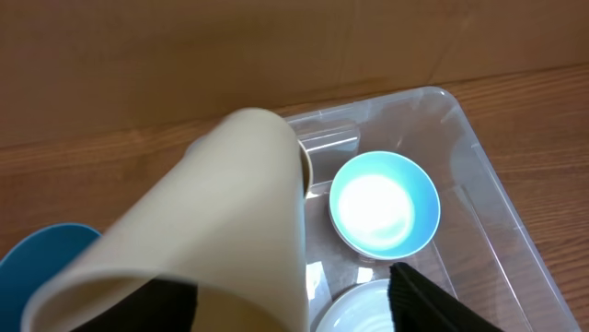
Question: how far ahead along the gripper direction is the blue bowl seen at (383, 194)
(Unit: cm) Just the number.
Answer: 23.7

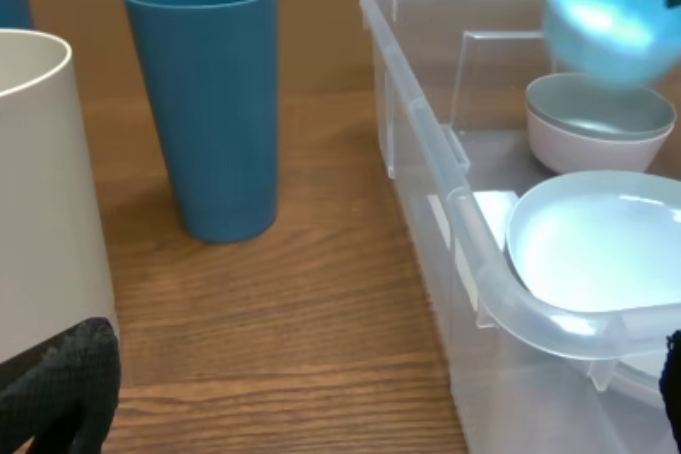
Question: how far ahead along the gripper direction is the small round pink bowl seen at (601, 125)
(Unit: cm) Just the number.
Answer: 34.4

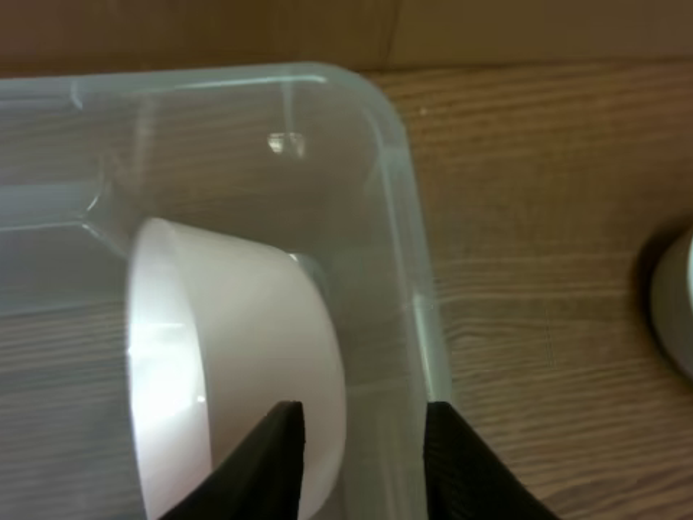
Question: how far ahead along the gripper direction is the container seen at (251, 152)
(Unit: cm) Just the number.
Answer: 8.6

